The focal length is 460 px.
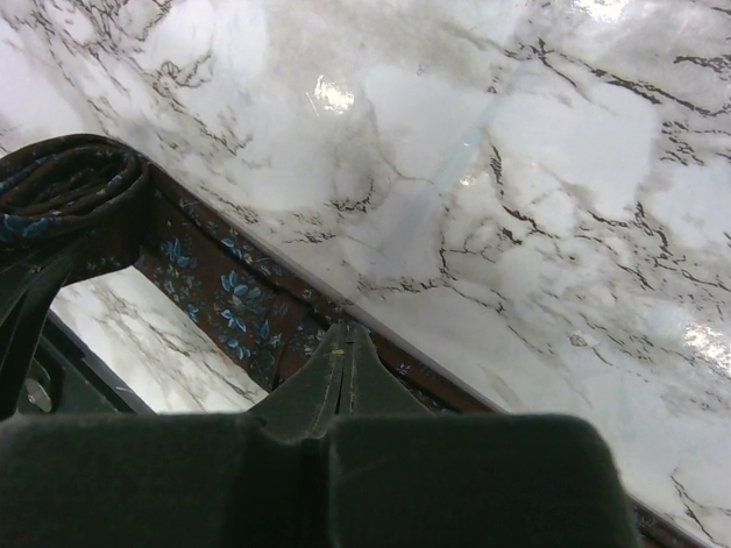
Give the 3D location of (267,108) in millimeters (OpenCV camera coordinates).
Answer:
(-34, -58, 159)

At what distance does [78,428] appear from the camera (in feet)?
0.11

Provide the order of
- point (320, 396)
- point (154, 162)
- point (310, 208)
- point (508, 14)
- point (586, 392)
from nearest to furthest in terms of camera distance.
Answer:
point (320, 396), point (508, 14), point (586, 392), point (310, 208), point (154, 162)

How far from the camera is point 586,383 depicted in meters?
0.14

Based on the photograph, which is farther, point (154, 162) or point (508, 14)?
point (154, 162)

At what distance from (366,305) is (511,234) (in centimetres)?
6.1

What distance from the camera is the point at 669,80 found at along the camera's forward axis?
0.338ft

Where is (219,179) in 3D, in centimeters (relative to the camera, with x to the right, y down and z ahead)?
(-5.8, -3.8, 18.3)

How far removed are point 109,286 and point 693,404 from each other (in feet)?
0.88

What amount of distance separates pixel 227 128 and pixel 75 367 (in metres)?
0.24

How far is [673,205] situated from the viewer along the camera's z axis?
0.11 metres

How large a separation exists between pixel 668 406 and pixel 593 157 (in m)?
0.07

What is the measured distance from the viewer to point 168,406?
0.27 m

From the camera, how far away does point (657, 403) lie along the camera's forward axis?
13.1 centimetres

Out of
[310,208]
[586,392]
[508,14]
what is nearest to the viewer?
[508,14]

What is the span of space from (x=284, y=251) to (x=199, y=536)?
154mm

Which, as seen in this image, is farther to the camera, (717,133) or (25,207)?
(25,207)

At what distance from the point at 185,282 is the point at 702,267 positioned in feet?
0.60

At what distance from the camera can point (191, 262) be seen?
0.19 meters

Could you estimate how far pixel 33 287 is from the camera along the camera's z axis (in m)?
0.15

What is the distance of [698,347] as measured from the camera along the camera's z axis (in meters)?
0.12

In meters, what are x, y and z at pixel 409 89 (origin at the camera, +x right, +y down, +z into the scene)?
(0.013, -0.054, 0.133)

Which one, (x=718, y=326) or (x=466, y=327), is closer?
(x=718, y=326)
